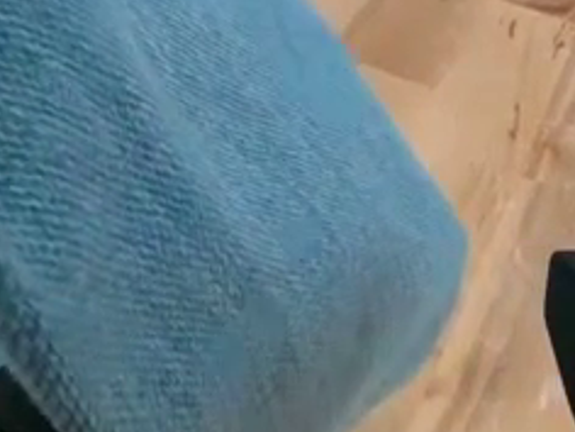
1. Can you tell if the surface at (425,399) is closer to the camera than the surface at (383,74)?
yep
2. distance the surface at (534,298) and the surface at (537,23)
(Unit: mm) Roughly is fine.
approx. 166 mm
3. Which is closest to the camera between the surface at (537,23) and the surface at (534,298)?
the surface at (534,298)
